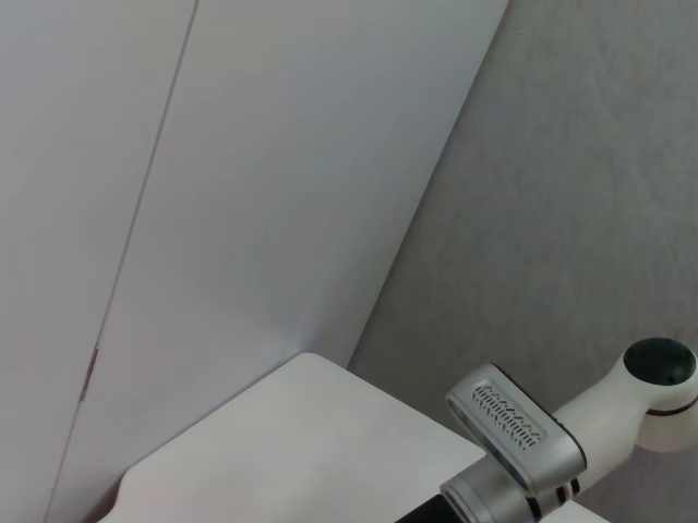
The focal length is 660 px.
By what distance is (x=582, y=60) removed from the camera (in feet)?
3.36

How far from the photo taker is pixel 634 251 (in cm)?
105.6

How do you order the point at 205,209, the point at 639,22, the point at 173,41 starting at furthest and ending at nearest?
the point at 639,22, the point at 205,209, the point at 173,41

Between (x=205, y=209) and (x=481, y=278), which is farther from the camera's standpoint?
(x=481, y=278)

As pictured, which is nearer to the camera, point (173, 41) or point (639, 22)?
point (173, 41)

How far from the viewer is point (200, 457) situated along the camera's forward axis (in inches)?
24.68

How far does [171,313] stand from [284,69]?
0.21 m

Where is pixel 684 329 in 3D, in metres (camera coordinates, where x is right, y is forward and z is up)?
(0.538, 1.054, -0.103)

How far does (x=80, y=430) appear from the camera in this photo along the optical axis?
18.91 inches

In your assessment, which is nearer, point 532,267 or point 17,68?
point 17,68

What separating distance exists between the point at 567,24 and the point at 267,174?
2.217 feet

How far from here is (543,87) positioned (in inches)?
41.42

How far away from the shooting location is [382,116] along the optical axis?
29.95 inches

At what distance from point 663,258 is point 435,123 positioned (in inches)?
16.42

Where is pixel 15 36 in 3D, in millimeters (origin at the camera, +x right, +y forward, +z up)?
(-141, 290, 99)

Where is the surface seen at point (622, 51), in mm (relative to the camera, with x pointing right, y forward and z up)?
(419, 1003, 319)

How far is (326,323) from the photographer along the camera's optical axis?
945 mm

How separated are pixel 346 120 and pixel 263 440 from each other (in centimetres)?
33.7

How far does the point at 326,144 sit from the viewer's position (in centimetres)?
65.2

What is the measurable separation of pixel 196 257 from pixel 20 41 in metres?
0.24

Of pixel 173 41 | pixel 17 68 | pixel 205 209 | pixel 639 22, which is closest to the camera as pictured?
pixel 17 68

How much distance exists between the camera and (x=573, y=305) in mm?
1108

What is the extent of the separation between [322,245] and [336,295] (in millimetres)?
167
